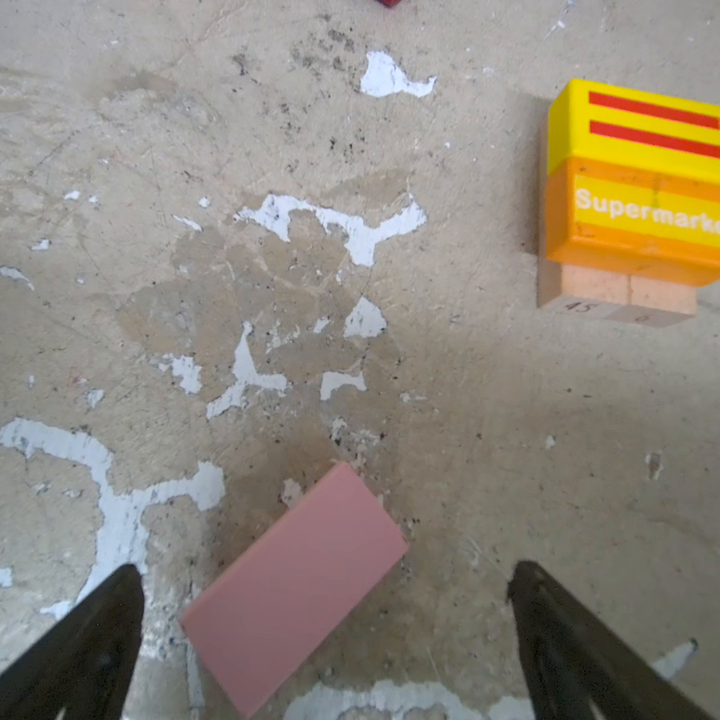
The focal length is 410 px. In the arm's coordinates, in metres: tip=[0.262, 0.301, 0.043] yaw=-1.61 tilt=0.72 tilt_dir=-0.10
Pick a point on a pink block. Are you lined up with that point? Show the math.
Pink block: at (293, 586)
Where the gripper would land, going straight down: (318, 574)
Offset right in the picture ≈ -0.007 m
Offset up in the picture ≈ -0.002 m
Picture right, in the arm's axes = (cos(yaw), sin(yaw)) = (cos(-1.61), sin(-1.61)) = (-0.039, -0.999)
Picture up, in the arm's axes = (-sin(yaw), cos(yaw)) = (0.999, -0.039)
Move = offset right · picture right + offset up · picture up = -0.007 · (-0.039, -0.999) + (-0.002) · (0.999, -0.039) = (-0.002, 0.007) m
Goal = tip + move = (0.262, 0.301) + (-0.002, 0.007) = (0.260, 0.308) m
Length of the move = √((-0.002)² + 0.007²) = 0.007 m
Lined up (within 0.02 m)? 0.007 < 0.02, so yes
